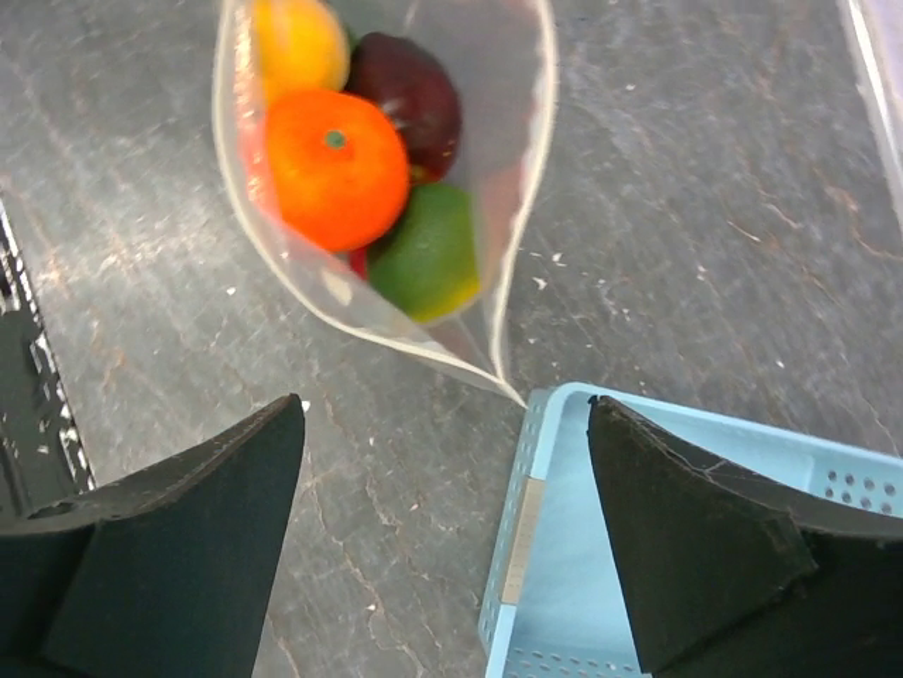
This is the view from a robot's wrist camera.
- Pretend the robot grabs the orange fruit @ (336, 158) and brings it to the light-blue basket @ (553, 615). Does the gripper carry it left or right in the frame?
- right
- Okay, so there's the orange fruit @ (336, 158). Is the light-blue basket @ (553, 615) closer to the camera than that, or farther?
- farther
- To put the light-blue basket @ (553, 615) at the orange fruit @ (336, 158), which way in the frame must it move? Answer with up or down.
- up
